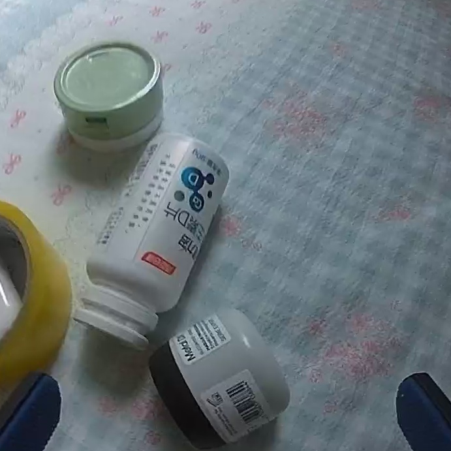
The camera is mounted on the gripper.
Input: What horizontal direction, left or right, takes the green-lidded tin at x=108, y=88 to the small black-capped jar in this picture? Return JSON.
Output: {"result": "right"}
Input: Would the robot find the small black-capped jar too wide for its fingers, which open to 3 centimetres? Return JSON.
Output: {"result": true}
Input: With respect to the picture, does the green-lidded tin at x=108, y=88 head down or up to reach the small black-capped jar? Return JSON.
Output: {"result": "down"}
